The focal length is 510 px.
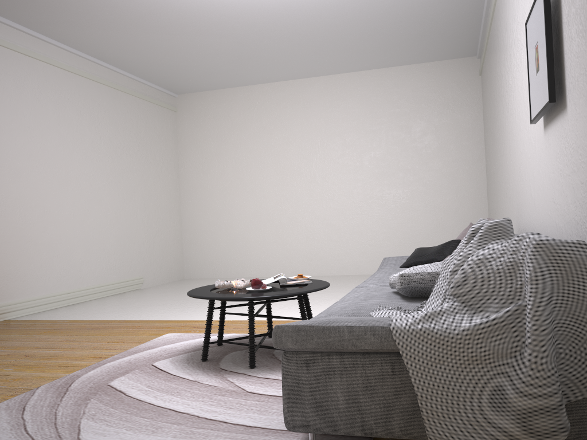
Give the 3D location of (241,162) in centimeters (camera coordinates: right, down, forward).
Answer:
(-122, -97, 855)

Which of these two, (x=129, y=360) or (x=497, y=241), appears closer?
(x=497, y=241)

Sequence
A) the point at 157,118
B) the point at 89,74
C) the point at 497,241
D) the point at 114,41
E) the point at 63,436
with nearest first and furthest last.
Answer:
the point at 497,241
the point at 63,436
the point at 114,41
the point at 89,74
the point at 157,118

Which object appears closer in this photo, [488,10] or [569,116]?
[569,116]

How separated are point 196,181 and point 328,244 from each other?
2.58 meters

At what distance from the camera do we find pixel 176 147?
881 cm

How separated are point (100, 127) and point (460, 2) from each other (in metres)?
4.84

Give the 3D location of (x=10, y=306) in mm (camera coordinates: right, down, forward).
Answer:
(-3186, 901, 5337)

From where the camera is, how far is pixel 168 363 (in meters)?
3.20

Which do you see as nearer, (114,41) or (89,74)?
(114,41)

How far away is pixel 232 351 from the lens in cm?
342

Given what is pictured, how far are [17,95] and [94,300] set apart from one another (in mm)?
2647

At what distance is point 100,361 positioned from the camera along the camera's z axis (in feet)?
11.1

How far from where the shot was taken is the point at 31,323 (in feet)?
16.3

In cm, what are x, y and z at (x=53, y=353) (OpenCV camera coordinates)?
(-188, 96, 367)

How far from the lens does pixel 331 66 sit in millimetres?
7704

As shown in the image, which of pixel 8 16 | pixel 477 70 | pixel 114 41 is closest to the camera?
pixel 8 16

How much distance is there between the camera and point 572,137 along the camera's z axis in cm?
222

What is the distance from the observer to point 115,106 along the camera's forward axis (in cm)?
725

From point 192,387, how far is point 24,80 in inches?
184

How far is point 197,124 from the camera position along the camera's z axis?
876 cm

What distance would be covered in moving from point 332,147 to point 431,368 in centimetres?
672

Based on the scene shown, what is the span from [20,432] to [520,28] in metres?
3.75
